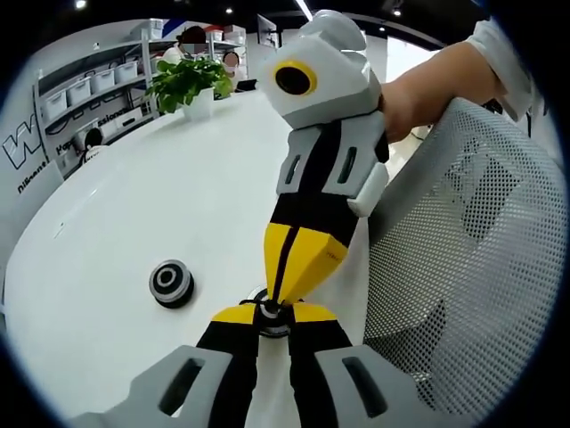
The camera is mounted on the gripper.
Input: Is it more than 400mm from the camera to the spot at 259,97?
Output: yes
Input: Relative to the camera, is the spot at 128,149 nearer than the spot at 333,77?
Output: no
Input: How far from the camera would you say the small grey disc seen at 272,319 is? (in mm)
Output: 119mm from the camera.
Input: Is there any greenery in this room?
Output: Yes, there is a leafy green plant in a white pot.
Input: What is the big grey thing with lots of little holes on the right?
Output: A mesh basket or bin
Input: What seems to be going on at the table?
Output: Gripping a small round part
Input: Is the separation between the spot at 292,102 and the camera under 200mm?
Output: yes
